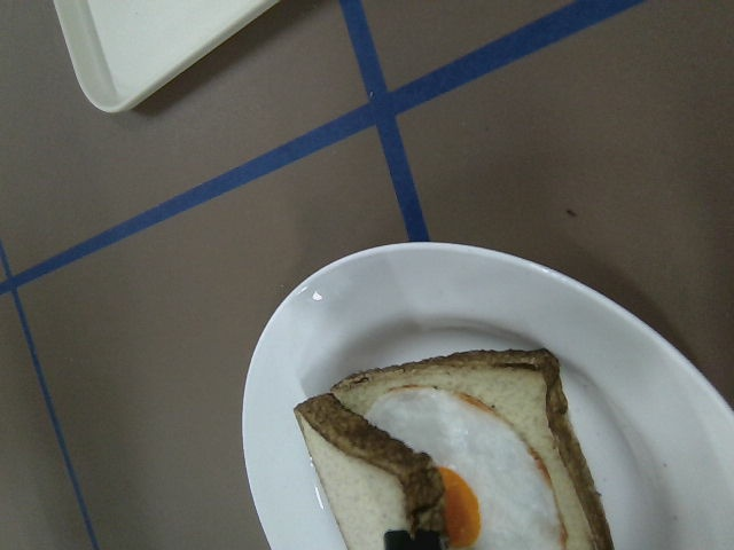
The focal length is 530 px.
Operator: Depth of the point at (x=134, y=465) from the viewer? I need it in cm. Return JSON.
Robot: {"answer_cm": 40.6}
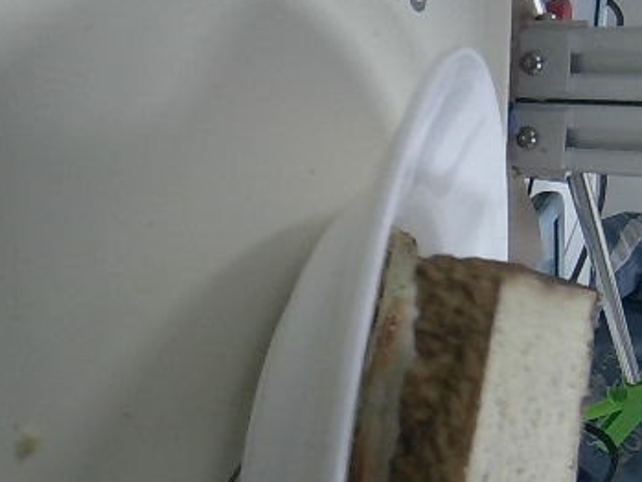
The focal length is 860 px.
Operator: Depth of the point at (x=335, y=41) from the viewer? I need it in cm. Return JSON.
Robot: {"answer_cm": 24.3}
